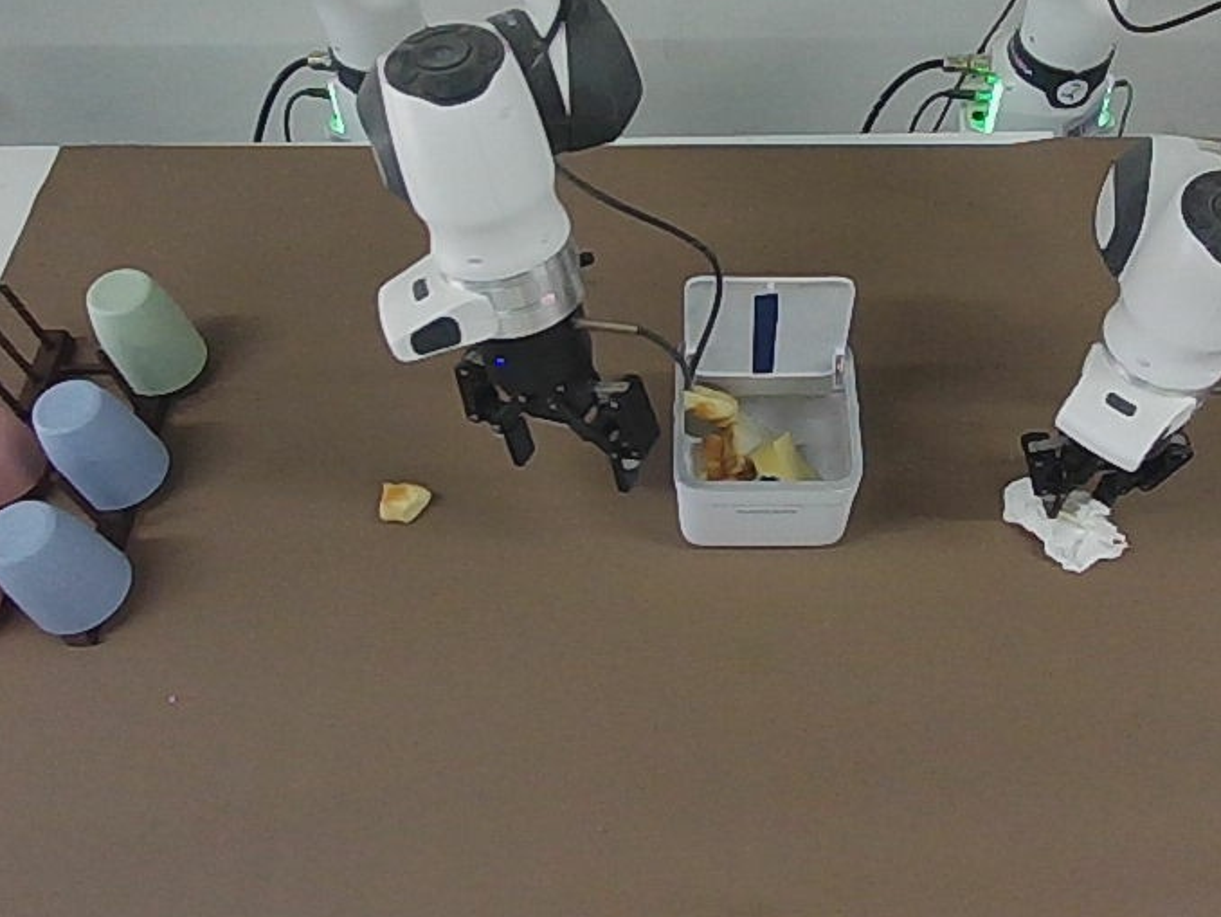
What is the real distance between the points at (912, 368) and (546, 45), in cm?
51.4
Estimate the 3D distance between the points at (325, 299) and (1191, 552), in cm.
84.8
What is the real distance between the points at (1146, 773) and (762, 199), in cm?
66.7
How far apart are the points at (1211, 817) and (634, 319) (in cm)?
65.3
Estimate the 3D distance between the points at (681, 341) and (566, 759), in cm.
33.3
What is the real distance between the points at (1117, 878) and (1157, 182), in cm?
49.9
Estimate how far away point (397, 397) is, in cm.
104.1
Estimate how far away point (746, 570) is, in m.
0.94
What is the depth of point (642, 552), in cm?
94.9
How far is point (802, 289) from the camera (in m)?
0.86
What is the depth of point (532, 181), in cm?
64.8
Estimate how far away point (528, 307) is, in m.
0.69
